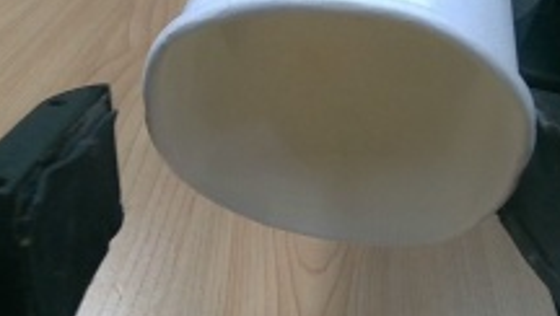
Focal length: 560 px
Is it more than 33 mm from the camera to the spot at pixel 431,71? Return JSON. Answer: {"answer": true}
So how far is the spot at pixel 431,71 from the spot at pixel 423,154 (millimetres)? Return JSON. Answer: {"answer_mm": 15}
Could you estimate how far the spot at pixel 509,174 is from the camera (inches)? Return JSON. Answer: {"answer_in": 3.4}
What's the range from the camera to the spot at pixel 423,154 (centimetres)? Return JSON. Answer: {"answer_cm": 9.0}
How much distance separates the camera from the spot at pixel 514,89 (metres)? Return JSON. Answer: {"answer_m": 0.078}
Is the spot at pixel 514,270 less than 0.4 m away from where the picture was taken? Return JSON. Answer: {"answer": true}
